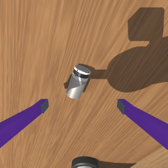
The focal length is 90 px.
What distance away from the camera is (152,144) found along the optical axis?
249 mm

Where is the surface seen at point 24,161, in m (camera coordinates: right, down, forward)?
(-0.207, 0.271, 0.312)

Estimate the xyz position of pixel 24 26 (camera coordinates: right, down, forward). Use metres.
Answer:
(-0.082, -0.079, 0.123)

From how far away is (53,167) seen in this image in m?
0.327

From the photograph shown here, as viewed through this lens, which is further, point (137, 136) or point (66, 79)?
point (137, 136)

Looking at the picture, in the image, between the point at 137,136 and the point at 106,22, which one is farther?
the point at 137,136

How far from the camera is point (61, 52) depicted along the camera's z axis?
138mm

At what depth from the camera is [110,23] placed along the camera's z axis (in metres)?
0.120

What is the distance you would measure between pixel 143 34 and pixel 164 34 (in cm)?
3.0

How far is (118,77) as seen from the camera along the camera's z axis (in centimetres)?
15.7

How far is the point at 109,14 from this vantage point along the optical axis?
0.116m

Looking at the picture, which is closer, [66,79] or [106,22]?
[106,22]

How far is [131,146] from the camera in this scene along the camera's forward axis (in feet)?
0.835

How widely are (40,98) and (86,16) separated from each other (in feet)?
0.528

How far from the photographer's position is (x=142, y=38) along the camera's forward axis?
0.128 metres

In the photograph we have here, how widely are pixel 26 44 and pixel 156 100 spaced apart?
248mm

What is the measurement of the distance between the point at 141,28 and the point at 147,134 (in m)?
0.243
